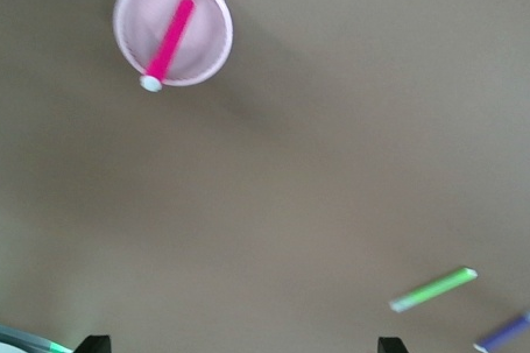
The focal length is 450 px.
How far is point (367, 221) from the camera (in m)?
0.604
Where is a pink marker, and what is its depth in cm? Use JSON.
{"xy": [156, 72], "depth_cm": 36.6}
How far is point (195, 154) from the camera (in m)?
0.522
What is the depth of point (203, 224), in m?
0.574
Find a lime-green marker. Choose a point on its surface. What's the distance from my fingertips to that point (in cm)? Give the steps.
Where the fingertips would meet: at (246, 347), depth ≈ 16.4 cm
Lime-green marker: at (464, 275), depth ≈ 66.9 cm
Forward = object depth - fingertip depth = 66.9 - 16.4 = 50.5 cm
Right of the fingertips ≈ 29.2 cm
Down from the fingertips ≈ 8.5 cm
Straight-line distance = √(forward² + right² + down²) = √(50.5² + 29.2² + 8.5²) = 59.0 cm
